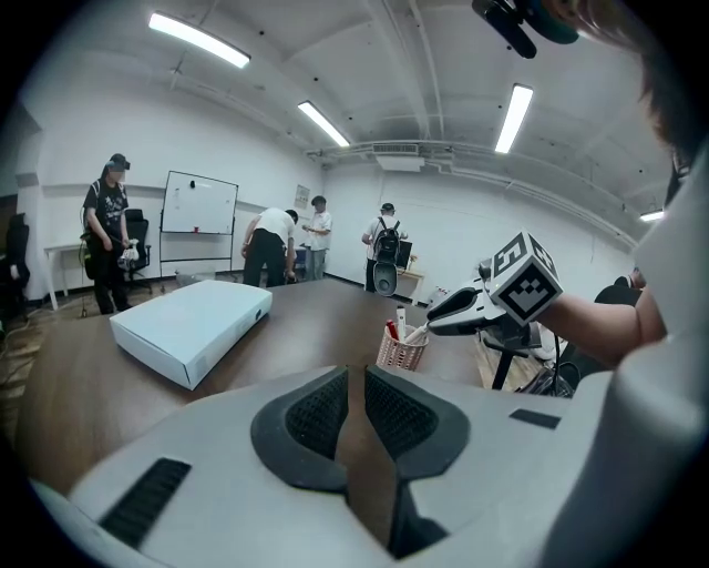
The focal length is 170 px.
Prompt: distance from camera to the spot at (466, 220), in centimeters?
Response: 305.5 cm from the camera.

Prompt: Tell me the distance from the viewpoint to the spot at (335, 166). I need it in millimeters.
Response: 4249 mm.

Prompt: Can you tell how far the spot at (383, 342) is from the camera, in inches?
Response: It's roughly 12.5 in from the lens.

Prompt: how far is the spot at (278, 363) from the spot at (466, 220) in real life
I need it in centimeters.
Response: 400.7 cm or so.

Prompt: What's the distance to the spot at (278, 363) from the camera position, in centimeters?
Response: Around 29.1 cm.

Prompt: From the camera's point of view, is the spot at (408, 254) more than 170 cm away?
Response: Yes

